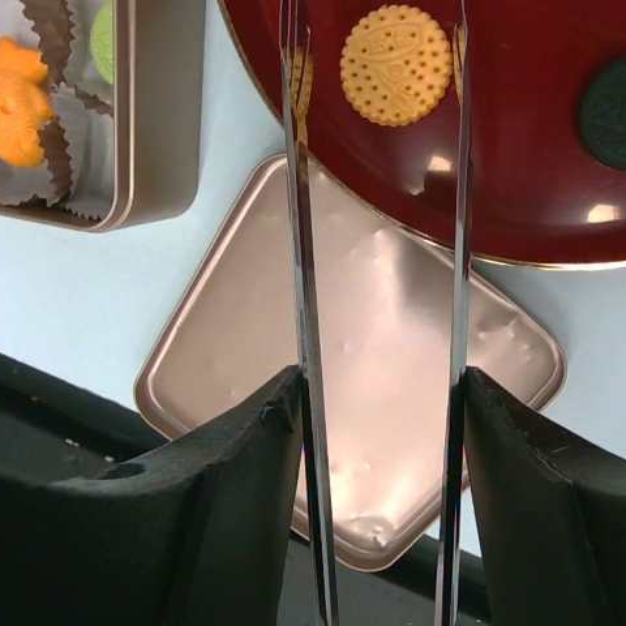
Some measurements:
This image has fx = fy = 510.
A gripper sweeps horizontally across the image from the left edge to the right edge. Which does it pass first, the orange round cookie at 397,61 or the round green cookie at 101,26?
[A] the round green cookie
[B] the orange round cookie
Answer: A
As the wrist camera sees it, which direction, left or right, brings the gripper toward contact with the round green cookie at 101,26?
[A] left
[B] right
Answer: A
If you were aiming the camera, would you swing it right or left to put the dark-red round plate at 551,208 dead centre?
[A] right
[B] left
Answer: A
